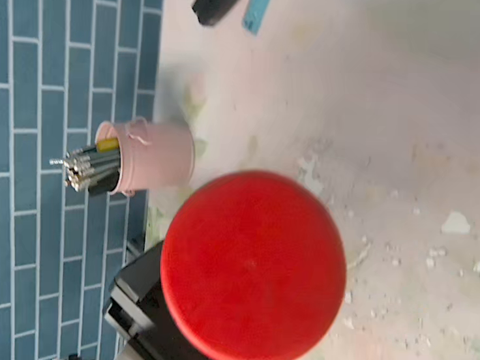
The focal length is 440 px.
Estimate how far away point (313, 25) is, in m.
0.45
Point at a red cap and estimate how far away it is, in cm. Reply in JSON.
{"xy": [254, 269], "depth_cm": 14.5}
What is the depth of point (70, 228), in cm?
76.7
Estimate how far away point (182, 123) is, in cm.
65.4
